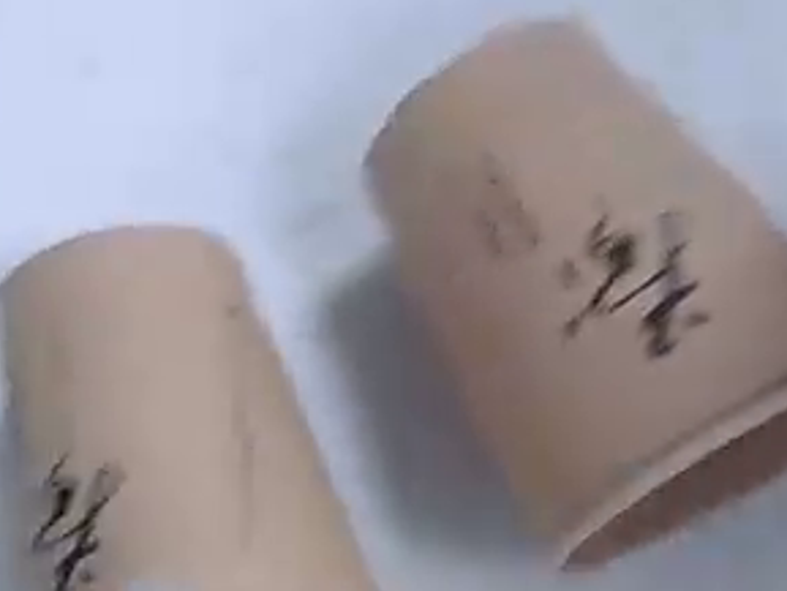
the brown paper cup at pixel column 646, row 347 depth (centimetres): 19
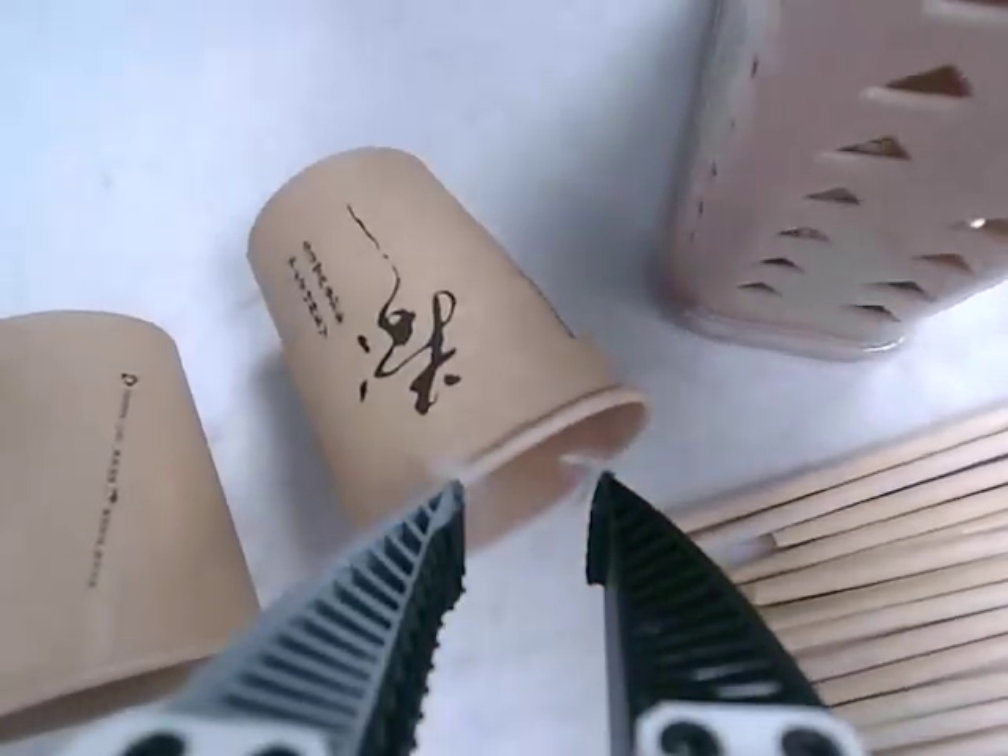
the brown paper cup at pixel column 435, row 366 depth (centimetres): 13
